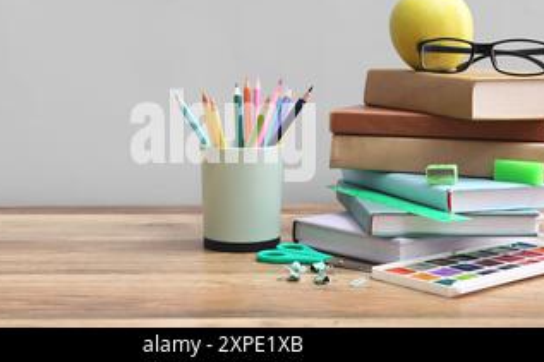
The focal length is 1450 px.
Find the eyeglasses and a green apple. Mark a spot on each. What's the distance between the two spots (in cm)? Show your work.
Eyeglasses: pixel (496, 52), depth ≈ 134.0 cm
Green apple: pixel (428, 21), depth ≈ 140.2 cm
Offset across the image ≈ 6.5 cm
Depth offset = 140.2 - 134.0 = 6.2 cm
Total distance = √(offset across the image² + depth offset²) = √(6.5² + 6.2²) = 9.0 cm
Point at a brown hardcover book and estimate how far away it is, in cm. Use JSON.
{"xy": [450, 153], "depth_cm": 132.4}
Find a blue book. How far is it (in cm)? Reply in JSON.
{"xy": [474, 191], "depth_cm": 125.3}
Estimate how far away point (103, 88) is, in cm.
163.4
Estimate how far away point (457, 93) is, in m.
1.293
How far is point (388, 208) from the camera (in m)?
1.272
